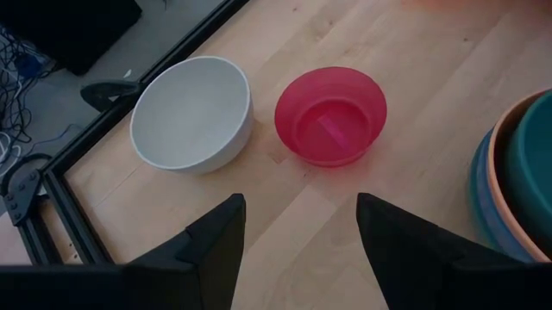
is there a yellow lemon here no
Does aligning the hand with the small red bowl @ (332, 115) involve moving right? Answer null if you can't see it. yes
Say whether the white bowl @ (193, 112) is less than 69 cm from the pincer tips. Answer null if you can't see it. yes
